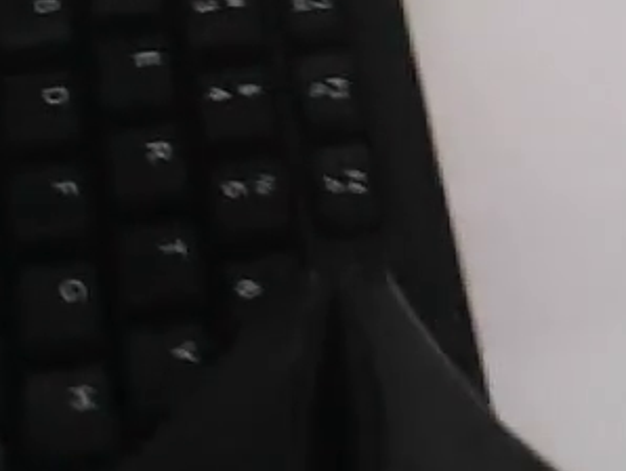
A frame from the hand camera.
Input: What's the range from the camera to the spot at pixel column 347, row 301 (inches)? A rough figure will do. Leave out the unit.
Output: 4
Input: dist the spot at pixel column 238, row 78 to the spot at pixel column 404, row 387 (inches)? A rough figure will do. Leave out the unit.
Output: 5
Input: What's the distance from my viewpoint to the spot at pixel column 374, row 167 (inches)? A rough figure will do. Leave out the unit.
Output: 8
